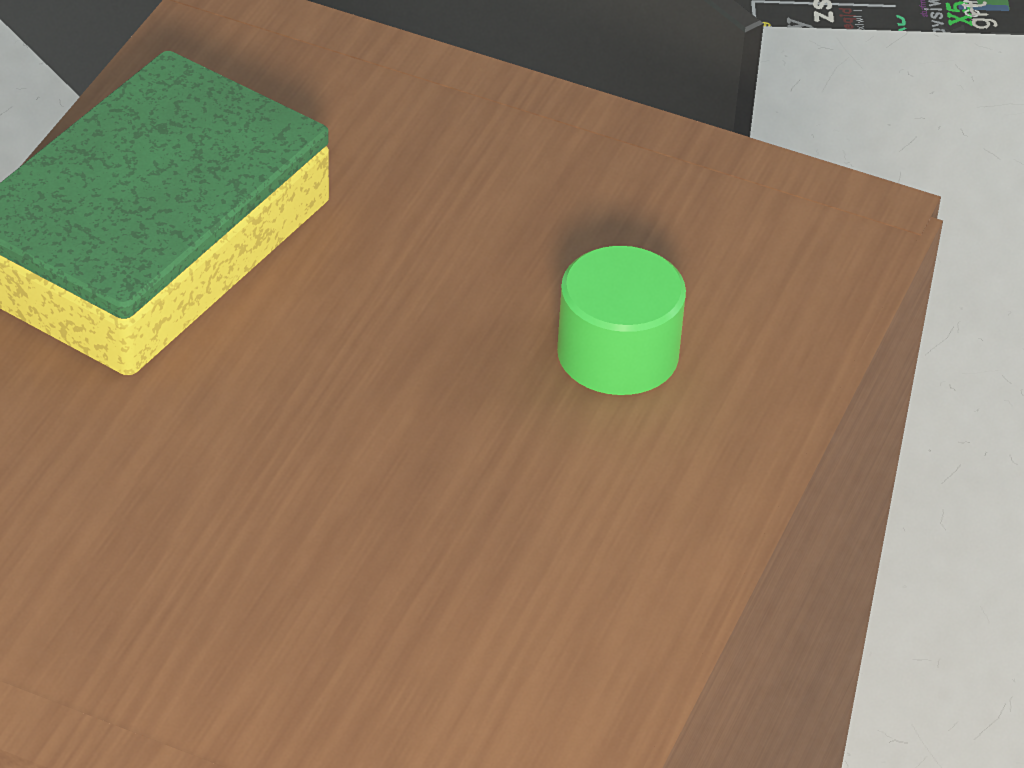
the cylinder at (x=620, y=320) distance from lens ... 30.3 in.
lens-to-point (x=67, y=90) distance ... 64.0 in.
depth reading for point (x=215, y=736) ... 27.7 in.
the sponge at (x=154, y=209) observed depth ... 31.1 in.
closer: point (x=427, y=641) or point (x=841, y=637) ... Point (x=427, y=641).
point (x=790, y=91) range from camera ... 64.9 in.
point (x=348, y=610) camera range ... 28.8 in.
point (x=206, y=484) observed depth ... 29.9 in.
